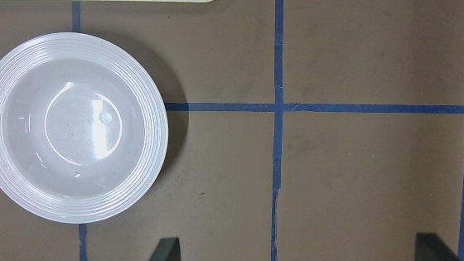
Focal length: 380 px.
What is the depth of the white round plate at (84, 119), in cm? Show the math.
Physical size ≈ 22.0 cm
Opposite edges: (84, 35), (84, 222)
Size in the image = 222 - 35 = 187 px
Distance from the camera = focal length × physical size / size in the image = 380 × 22.0 / 187 = 44.7 cm
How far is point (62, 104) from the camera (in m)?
0.46
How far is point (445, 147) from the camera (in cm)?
47.4
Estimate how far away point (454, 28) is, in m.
0.46
